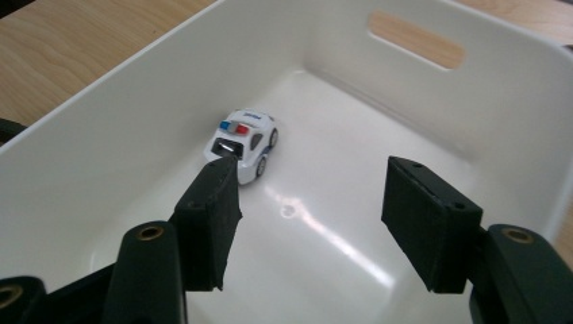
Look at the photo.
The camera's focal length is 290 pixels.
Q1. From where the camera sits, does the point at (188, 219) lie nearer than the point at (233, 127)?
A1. yes

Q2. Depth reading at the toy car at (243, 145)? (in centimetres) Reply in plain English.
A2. 20.4 centimeters or so.

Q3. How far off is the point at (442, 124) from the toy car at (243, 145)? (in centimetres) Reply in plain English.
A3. My estimate is 15.3 centimeters.

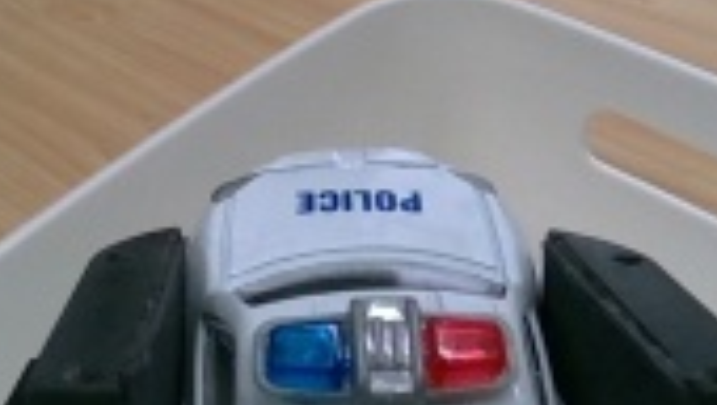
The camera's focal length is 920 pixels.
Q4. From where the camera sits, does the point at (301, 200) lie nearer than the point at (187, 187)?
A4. yes

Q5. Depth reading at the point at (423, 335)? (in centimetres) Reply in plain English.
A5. 8.6 centimeters or so.

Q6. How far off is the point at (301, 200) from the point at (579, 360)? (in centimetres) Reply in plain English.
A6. My estimate is 3.3 centimeters.

